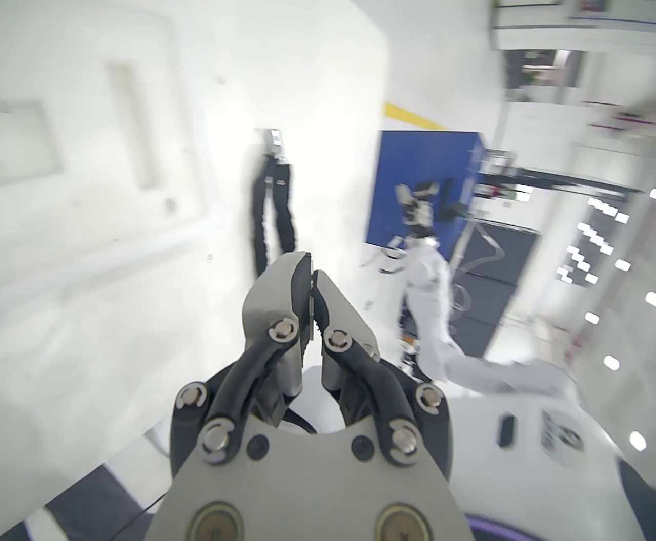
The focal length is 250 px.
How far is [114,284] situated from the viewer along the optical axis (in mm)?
237

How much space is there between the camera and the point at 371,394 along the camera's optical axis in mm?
70

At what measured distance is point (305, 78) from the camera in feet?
1.198

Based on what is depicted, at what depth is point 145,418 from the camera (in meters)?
0.308

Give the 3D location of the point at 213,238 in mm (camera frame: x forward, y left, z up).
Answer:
(318, 131, 46)

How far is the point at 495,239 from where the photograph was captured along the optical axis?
3374mm

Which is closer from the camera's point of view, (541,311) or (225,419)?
(225,419)

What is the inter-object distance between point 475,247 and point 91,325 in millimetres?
4227

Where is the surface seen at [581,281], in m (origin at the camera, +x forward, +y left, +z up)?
(4.849, -5.734, -0.161)

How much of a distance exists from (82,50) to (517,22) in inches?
249.47

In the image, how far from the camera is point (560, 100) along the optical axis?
15.629ft

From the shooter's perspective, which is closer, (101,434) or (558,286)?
(101,434)

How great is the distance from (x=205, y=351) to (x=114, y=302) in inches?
6.10

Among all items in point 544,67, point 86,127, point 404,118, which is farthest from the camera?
point 544,67

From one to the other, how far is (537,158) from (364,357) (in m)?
7.899

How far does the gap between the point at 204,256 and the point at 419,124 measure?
2896mm

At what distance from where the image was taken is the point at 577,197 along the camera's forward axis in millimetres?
4461

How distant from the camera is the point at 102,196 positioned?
0.185 metres

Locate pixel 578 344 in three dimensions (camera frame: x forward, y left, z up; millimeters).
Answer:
(5040, -5940, -1579)

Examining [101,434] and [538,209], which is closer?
[101,434]

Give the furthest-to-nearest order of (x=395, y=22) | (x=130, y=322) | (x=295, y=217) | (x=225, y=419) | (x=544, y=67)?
1. (x=544, y=67)
2. (x=395, y=22)
3. (x=295, y=217)
4. (x=130, y=322)
5. (x=225, y=419)

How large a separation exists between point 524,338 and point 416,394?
7.342 meters

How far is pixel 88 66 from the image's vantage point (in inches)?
5.99
